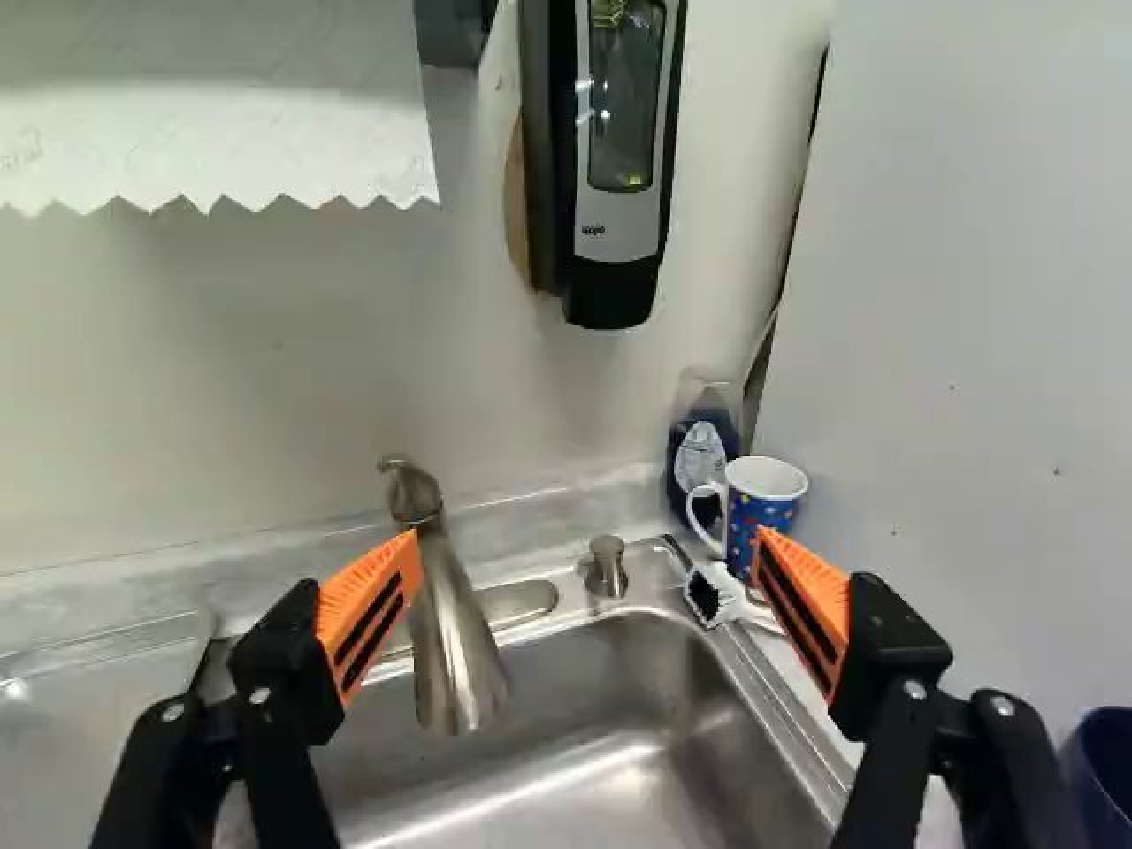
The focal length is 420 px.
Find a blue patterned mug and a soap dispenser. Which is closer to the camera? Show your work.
Blue patterned mug: at (764, 490), depth ~ 47.7 cm
Soap dispenser: at (598, 61), depth ~ 30.0 cm
Comparison: 30.0 < 47.7
Answer: soap dispenser
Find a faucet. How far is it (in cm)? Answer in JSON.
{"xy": [457, 664], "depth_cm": 23.5}
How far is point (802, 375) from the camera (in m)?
0.47
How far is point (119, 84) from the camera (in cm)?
17.2
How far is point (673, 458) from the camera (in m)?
0.56
